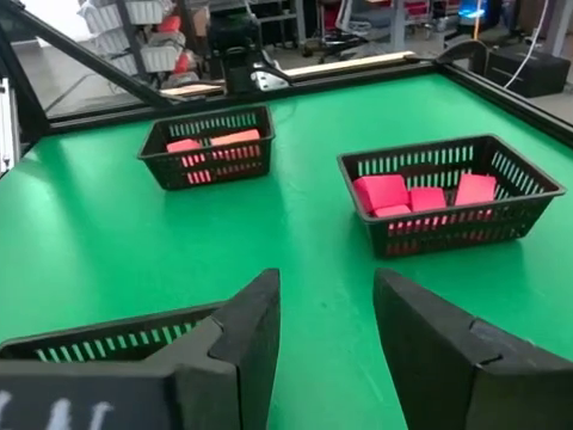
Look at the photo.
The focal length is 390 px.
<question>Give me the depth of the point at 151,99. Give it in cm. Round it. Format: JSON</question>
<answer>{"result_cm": 66}</answer>
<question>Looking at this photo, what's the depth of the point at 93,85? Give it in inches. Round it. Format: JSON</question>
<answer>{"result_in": 137}</answer>
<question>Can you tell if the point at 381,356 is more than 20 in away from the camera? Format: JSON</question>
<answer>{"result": false}</answer>
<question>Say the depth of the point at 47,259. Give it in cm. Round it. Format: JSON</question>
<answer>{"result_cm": 37}</answer>
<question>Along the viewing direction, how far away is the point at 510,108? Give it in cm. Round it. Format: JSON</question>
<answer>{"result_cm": 51}</answer>
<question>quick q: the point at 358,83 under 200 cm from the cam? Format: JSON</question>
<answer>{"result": true}</answer>
